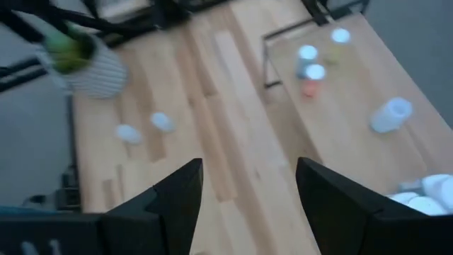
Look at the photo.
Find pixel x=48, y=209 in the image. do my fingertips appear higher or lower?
The fingertips are higher in the image.

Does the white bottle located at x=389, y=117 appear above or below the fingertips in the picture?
In the picture, the white bottle located at x=389, y=117 is above the fingertips.

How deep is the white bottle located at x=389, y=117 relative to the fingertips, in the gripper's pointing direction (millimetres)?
Around 208 mm to go.

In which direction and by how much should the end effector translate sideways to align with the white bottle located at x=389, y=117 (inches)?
For the white bottle located at x=389, y=117: 8.3 in to the right.

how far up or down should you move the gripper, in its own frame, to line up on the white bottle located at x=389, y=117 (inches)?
The TCP, moving up or down in the gripper frame to center on the white bottle located at x=389, y=117, needs to go 1.6 in down.

